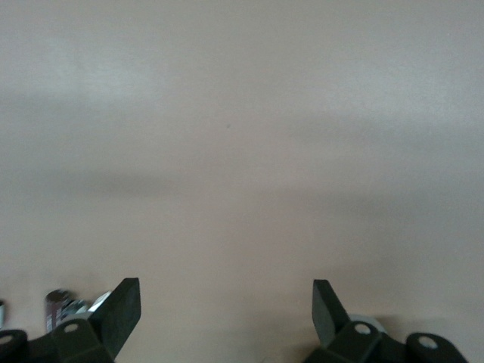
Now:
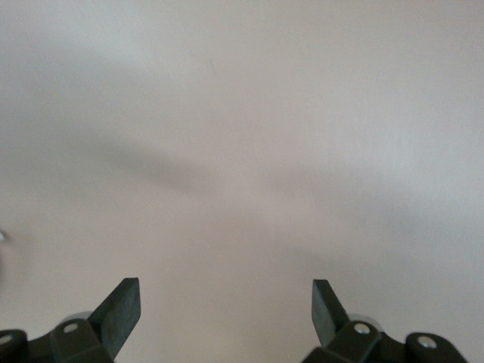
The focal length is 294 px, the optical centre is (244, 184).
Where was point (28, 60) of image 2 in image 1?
[97, 166]
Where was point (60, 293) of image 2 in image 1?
[166, 323]
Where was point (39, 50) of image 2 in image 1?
[102, 156]
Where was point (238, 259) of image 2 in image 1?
[291, 260]
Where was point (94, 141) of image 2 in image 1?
[158, 207]
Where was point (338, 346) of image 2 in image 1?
on the gripper
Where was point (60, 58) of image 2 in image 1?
[118, 157]
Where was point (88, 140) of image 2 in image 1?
[154, 208]
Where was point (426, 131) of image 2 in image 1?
[409, 119]
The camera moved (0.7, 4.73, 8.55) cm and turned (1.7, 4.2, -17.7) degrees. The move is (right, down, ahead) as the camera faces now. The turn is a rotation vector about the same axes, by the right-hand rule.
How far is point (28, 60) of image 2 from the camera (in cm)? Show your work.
Match in image 1: (97, 166)
Lens distortion: small
Without the rotation = (97, 166) rotated by (-1.7, -4.2, 17.7) degrees = (82, 125)
Disparity in y = 125 − 60 = 65 px
Pixels from centre = 125 − 184 = -59 px
Depth = (focal length × move down − pixels from centre × move ahead) / disparity = (294 × 4.73 − (-59) × 8.55) / 65 = (1390.62 − (-504.45)) / 65 = 1895.07 / 65 = 29.2 cm
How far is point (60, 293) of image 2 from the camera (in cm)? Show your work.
Match in image 1: (166, 323)
Lens distortion: small
Without the rotation = (166, 323) rotated by (-1.7, -4.2, 17.7) degrees = (100, 303)
Disparity in x = 100 − 60 = 40 px
Pixels from centre = 100 − 244 = -144 px
Depth = (focal length × move right − pixels from centre × move ahead) / disparity = (294 × 0.7 − (-144) × 8.55) / 40 = (205.8 − (-1231.2)) / 40 = 1437 / 40 = 35.9 cm
